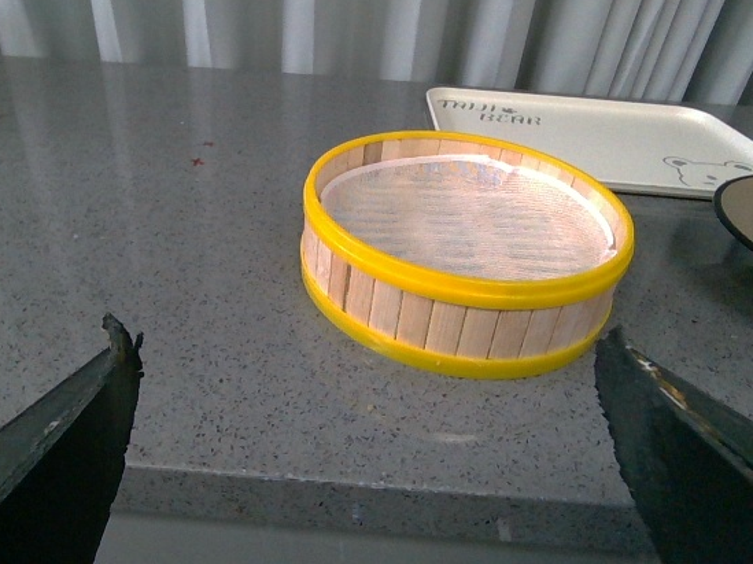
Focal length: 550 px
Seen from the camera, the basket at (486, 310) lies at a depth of 11 inches.
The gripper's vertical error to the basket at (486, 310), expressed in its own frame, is 4 inches down.
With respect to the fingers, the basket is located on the right.
